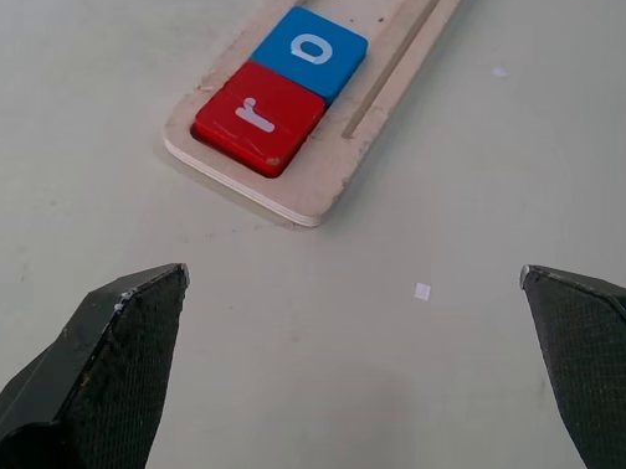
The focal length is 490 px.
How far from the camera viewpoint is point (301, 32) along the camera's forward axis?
16.9 centimetres

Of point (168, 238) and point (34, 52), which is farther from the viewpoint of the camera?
point (34, 52)

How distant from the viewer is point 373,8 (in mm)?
190

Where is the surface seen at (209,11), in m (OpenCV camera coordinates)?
(-0.039, -0.083, 0.183)

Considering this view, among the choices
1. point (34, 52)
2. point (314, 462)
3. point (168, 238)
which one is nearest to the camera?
point (314, 462)

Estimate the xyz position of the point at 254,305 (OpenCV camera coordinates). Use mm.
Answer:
(-17, 20, 137)

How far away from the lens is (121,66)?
0.168m

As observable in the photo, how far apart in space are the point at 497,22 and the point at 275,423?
174 millimetres

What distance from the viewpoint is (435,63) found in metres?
0.184

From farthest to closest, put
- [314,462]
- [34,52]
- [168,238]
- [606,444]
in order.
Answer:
[34,52] → [168,238] → [314,462] → [606,444]

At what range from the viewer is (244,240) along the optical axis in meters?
0.146

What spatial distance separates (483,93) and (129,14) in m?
0.133

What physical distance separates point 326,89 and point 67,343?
119 millimetres

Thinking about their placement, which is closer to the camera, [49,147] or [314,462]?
[314,462]

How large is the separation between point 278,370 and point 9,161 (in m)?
0.104

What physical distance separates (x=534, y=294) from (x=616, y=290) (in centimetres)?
1.9

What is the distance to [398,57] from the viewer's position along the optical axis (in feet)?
0.584

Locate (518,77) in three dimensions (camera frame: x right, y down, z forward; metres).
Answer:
(0.078, -0.060, 0.186)

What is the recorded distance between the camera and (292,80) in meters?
0.160

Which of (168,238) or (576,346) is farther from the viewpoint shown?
(168,238)

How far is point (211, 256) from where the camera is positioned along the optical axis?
5.61 inches

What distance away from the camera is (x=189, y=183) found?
151 millimetres

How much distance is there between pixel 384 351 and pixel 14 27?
166 mm
